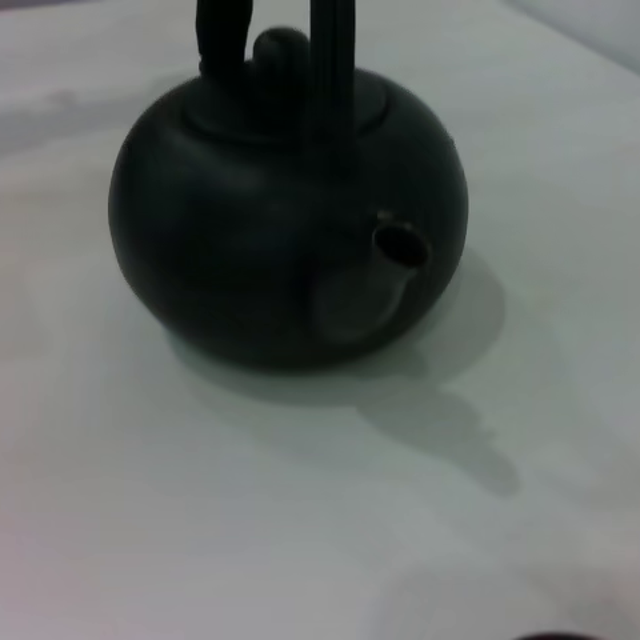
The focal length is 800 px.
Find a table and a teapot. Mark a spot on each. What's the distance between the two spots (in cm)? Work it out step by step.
Table: at (622, 267), depth ≈ 35.2 cm
Teapot: at (287, 227), depth ≈ 24.5 cm
Offset across the image ≈ 13.5 cm
Depth offset = 35.2 - 24.5 = 10.7 cm
Straight-line distance = sqrt(offset across the image^2 + depth offset^2) = sqrt(13.5^2 + 10.7^2) = 17.2 cm
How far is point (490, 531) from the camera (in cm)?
24.3
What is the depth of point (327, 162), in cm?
24.8
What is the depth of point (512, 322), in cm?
32.3
